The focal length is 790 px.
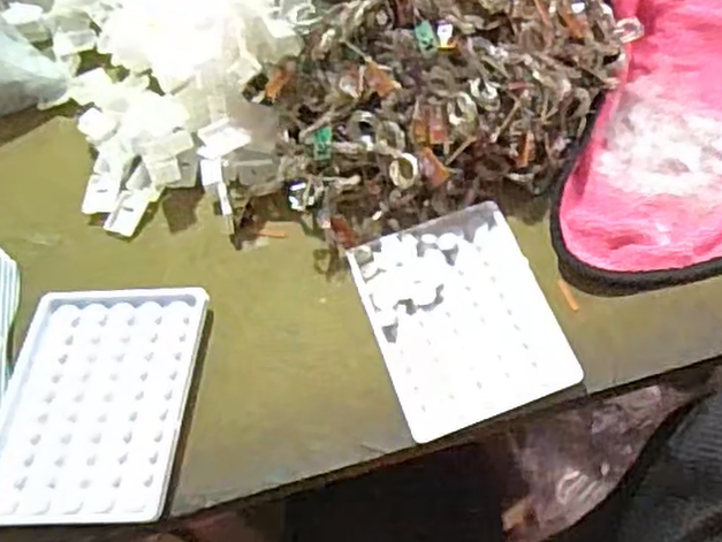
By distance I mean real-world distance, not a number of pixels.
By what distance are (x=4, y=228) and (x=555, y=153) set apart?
345 millimetres

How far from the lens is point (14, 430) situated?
0.444 m

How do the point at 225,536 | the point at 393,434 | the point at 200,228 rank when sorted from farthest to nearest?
the point at 225,536, the point at 200,228, the point at 393,434

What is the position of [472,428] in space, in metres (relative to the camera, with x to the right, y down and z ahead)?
(0.059, 0.082, 0.416)

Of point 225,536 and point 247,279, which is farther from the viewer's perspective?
point 225,536

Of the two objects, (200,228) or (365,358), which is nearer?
(365,358)

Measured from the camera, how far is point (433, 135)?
0.463 metres

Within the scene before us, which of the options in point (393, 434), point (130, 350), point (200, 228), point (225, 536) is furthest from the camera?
point (225, 536)

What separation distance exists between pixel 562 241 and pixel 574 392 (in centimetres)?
8.9

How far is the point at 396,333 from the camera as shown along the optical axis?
0.441 meters

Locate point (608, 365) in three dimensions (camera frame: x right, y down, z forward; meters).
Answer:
(0.134, 0.051, 0.419)

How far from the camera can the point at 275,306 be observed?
18.47 inches

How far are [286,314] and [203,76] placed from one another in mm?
153

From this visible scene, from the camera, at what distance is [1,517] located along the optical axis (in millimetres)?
422

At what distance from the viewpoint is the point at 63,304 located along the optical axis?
0.479m

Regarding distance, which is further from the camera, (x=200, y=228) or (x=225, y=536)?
(x=225, y=536)

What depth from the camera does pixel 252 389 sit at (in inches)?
17.57

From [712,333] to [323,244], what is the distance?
0.231m

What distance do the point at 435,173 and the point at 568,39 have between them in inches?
4.95

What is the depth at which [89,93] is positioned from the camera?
56.7 cm

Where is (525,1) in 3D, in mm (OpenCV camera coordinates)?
(100, -164, 468)

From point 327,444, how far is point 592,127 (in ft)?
0.823

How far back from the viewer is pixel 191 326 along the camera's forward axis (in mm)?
467
